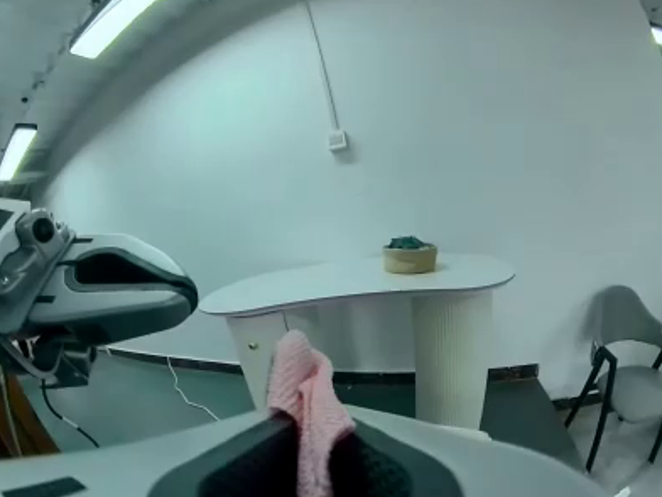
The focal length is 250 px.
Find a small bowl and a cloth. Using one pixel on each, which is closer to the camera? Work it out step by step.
Small bowl: at (407, 256), depth ≈ 82.4 cm
Cloth: at (299, 369), depth ≈ 11.3 cm
Compare the depths: 11.3 < 82.4
Closer: cloth
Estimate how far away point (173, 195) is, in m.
1.557
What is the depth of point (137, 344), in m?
2.235
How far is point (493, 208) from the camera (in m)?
0.991
